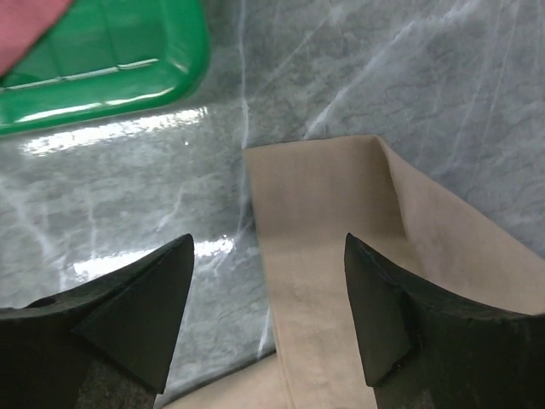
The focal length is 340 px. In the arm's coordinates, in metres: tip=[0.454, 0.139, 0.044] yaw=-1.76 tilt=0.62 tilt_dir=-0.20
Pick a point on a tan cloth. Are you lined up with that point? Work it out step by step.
Tan cloth: pixel (318, 191)
Where the gripper would land, going straight down: (269, 224)
Error right in the image ≈ 0.026 m
Error up in the image ≈ 0.017 m
Image right, in the arm's axes = (cos(yaw), sin(yaw)) = (cos(-1.76), sin(-1.76)) = (-0.188, -0.982)
Image up, in the arm's axes = (-sin(yaw), cos(yaw)) = (0.982, -0.188)
Move = error right · image right + error up · image up = 0.026 · (-0.188, -0.982) + 0.017 · (0.982, -0.188) = (0.012, -0.029) m
New position = tip + move = (0.454, 0.139) + (0.012, -0.029) = (0.466, 0.110) m
Distance to move = √(0.012² + (-0.029)²) = 0.031 m
Lined up (within 0.02 m)? 0.031 ≥ 0.02, so no
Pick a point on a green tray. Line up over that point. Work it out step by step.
Green tray: pixel (114, 57)
Where the gripper would land, going straight down: (269, 224)
Error right in the image ≈ -0.067 m
Error up in the image ≈ 0.081 m
Image right, in the arm's axes = (cos(yaw), sin(yaw)) = (cos(-1.76), sin(-1.76)) = (-0.188, -0.982)
Image up, in the arm's axes = (-sin(yaw), cos(yaw)) = (0.982, -0.188)
Move = error right · image right + error up · image up = -0.067 · (-0.188, -0.982) + 0.081 · (0.982, -0.188) = (0.092, 0.051) m
New position = tip + move = (0.454, 0.139) + (0.092, 0.051) = (0.546, 0.190) m
Distance to move = √(0.092² + 0.051²) = 0.105 m
Already lined up (within 0.02 m)? 0.105 ≥ 0.02, so no
